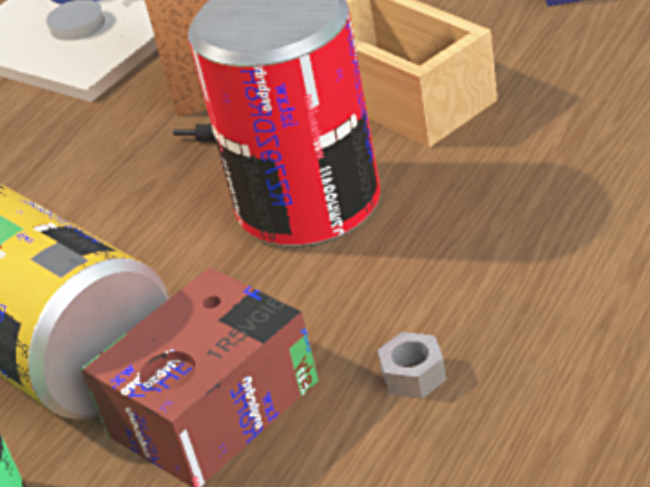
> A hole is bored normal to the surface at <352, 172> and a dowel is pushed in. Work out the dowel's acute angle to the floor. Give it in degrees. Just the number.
0
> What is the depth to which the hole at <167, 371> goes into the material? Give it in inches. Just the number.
0.2
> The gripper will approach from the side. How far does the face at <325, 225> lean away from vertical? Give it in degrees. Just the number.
0
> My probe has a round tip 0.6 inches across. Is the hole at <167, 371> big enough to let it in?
Yes.
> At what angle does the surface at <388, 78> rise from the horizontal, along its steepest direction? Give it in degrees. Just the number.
90
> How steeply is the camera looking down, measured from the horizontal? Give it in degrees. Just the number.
38
